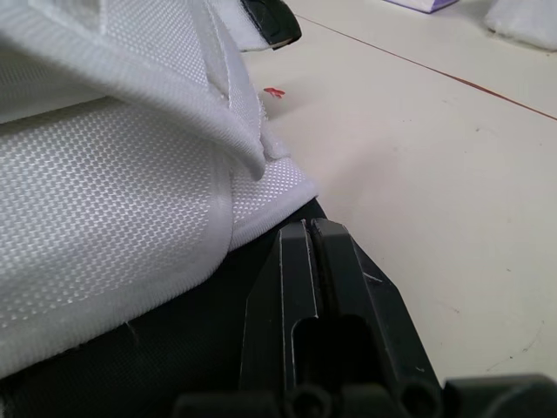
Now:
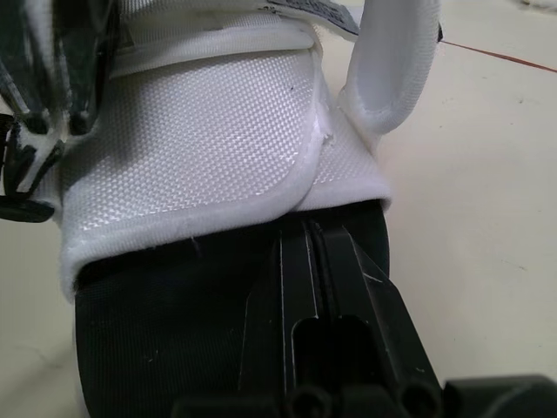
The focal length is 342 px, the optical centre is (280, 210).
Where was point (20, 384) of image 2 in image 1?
out of view
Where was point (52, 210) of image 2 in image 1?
out of view
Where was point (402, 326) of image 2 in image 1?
on the gripper
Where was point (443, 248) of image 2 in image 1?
hidden
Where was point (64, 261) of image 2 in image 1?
out of view
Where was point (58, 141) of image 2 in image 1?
out of view
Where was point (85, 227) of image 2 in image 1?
out of view
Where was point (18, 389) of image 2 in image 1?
out of view
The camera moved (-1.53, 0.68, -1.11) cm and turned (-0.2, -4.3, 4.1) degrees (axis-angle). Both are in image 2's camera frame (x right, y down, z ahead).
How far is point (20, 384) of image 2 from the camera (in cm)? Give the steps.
Same point in image 1: out of view, so can't triangulate
Depth ~ 9.4 cm
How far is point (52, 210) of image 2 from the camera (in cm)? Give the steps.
Same point in image 1: out of view, so can't triangulate
Depth ~ 8.0 cm
